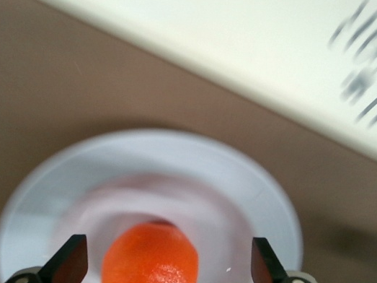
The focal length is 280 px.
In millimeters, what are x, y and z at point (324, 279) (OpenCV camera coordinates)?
(124, 125, 251)

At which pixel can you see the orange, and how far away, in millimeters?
(151, 269), 171 millimeters

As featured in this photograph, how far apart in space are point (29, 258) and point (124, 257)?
0.085 meters

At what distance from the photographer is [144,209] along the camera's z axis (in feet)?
0.695

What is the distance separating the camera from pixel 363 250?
243 mm

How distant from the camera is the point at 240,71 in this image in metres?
0.188

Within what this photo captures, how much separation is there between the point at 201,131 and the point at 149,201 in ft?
0.217

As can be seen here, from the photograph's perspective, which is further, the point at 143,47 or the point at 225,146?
the point at 225,146

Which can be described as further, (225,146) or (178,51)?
(225,146)

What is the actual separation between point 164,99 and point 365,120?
0.148m

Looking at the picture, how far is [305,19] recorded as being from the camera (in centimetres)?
18.1

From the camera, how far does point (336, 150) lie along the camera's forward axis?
0.214m

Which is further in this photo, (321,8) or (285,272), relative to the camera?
(321,8)

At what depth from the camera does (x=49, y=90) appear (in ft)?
0.615

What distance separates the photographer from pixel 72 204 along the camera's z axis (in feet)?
0.663

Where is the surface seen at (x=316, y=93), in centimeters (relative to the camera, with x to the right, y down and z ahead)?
(9.0, -3.4, 19.6)

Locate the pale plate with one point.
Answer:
(257, 208)

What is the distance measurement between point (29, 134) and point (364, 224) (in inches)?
10.85

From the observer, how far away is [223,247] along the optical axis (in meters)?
0.230
